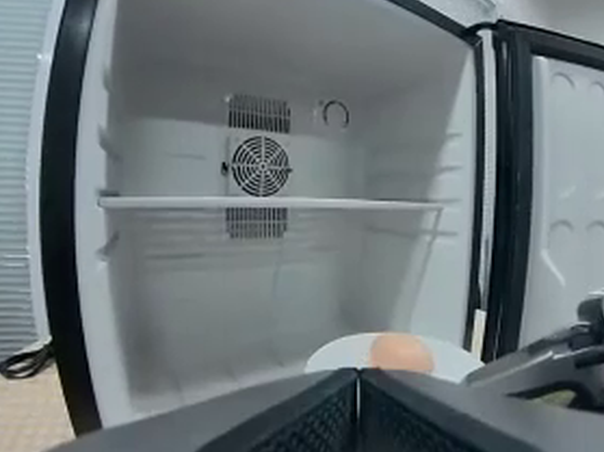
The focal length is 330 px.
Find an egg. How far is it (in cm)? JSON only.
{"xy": [392, 351], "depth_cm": 24.5}
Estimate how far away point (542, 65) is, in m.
0.327
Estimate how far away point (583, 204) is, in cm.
35.2
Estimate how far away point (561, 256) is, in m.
0.351
